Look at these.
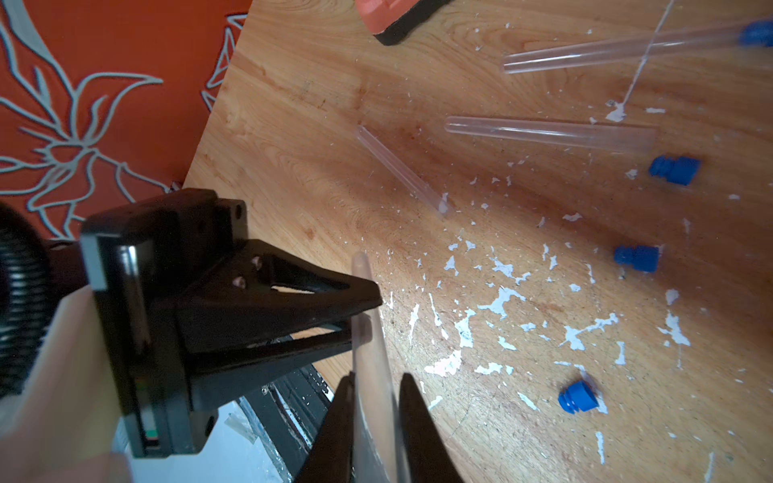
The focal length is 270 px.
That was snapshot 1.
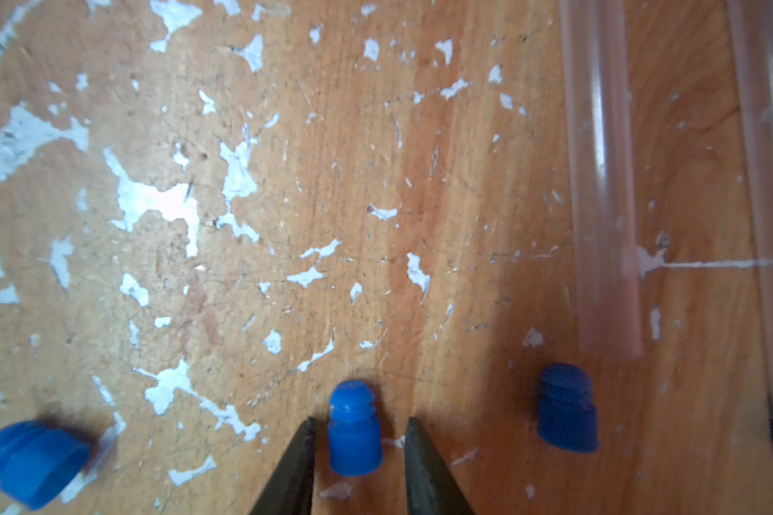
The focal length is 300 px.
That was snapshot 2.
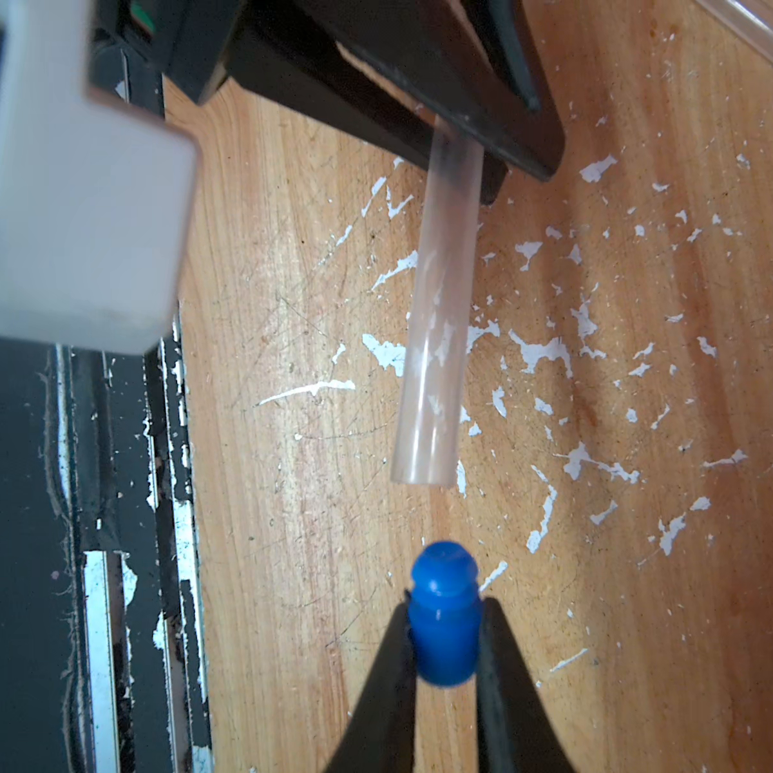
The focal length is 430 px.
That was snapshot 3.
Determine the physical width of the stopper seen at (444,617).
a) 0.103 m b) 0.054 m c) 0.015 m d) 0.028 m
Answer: c)
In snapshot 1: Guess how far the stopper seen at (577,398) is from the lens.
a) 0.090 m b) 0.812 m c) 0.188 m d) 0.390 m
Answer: c)
